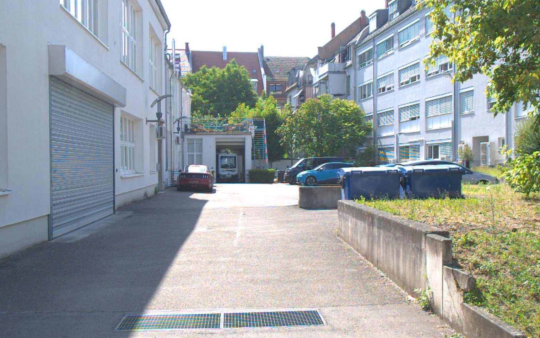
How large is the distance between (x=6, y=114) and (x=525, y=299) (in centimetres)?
809

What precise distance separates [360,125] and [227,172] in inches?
513

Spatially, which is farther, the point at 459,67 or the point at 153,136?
the point at 153,136

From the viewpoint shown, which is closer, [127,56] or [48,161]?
[48,161]

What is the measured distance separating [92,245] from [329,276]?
533 cm

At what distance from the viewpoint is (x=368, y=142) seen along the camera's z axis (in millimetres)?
56463

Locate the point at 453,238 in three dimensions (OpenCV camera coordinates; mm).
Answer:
(2010, 722, 6282)

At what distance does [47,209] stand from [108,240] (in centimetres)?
137

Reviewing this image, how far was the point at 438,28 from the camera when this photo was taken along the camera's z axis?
29.3 ft

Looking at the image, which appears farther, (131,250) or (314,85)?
(314,85)

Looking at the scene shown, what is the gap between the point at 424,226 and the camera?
22.4 feet

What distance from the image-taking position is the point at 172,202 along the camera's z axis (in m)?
22.4

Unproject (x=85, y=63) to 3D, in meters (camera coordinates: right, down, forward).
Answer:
(-4.64, -2.54, 14.45)

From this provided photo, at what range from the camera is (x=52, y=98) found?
11.7 meters

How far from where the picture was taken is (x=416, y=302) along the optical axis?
256 inches

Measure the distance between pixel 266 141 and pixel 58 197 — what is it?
4677 cm

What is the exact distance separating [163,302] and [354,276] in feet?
9.07

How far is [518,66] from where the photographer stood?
8.13 m

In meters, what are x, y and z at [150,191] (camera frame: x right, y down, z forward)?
(-5.33, 0.96, 25.55)

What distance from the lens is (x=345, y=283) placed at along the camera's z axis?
7502mm

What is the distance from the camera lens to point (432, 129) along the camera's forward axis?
42569 millimetres

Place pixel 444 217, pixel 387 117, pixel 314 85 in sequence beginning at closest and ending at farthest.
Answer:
1. pixel 444 217
2. pixel 387 117
3. pixel 314 85

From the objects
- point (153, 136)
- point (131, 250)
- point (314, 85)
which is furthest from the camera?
point (314, 85)
